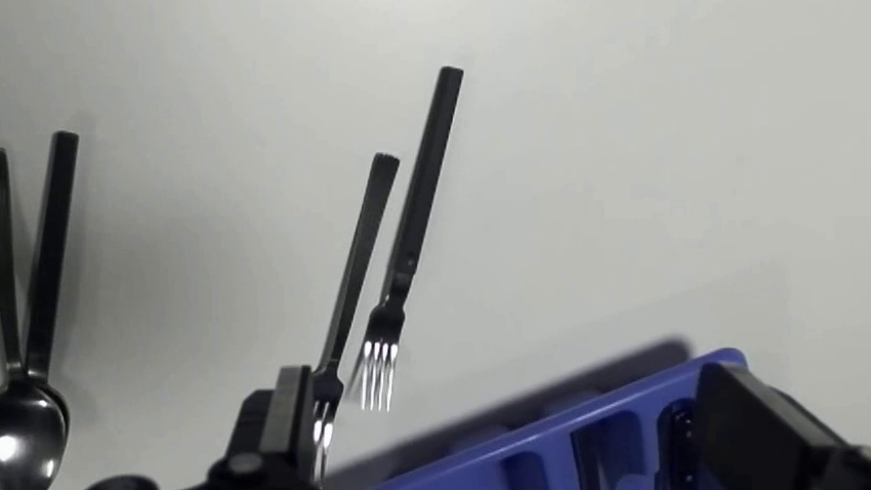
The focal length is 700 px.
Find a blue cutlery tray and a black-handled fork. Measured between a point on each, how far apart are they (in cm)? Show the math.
Blue cutlery tray: at (550, 487), depth ≈ 44.4 cm
Black-handled fork: at (377, 361), depth ≈ 42.3 cm
Difference across the image ≈ 13.7 cm
Depth difference = 44.4 − 42.3 = 2.1 cm
Straight-line distance = √(difference across the image² + depth difference²) = √(13.7² + 2.1²) = 13.9 cm
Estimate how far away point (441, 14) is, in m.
0.36
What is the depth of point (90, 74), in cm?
32.7
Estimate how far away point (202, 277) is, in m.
0.38
